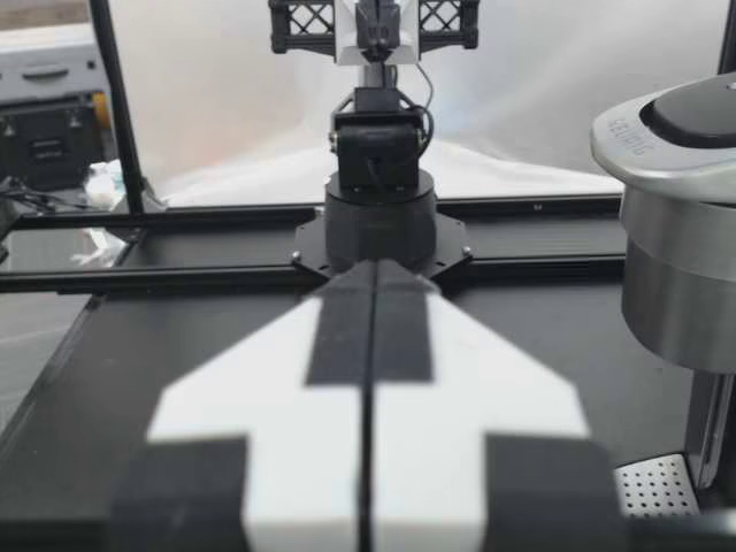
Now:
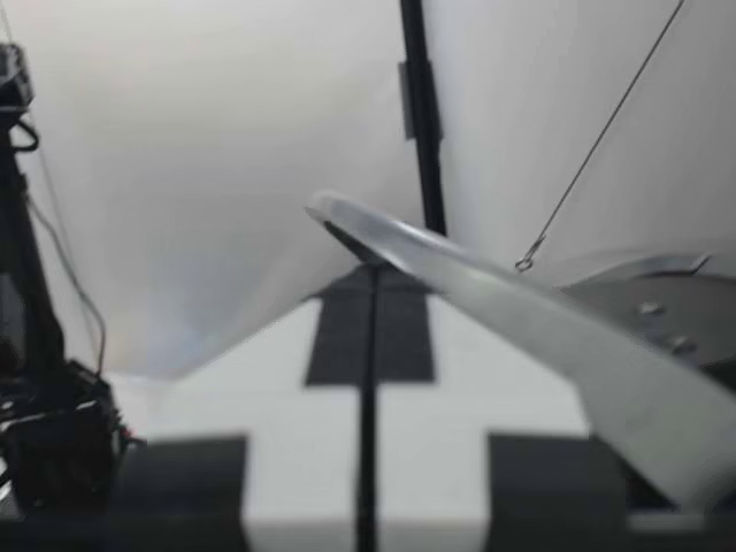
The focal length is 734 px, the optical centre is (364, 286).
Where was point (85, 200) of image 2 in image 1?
out of view
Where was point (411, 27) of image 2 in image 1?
out of view
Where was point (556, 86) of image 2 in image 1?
out of view
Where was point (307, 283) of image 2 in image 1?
[588, 71]
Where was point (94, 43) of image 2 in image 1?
out of view
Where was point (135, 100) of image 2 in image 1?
out of view
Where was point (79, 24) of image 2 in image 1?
out of view
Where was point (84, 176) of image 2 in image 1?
out of view
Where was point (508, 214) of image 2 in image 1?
out of view
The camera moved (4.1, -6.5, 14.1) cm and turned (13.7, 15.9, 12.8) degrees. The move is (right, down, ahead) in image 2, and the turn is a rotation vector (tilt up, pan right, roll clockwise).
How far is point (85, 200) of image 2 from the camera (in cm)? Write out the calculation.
Match in image 1: out of view, so can't triangulate
Depth ≈ 88.8 cm
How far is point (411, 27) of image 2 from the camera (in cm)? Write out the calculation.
Match in image 1: out of view, so can't triangulate
Depth ≈ 75.5 cm
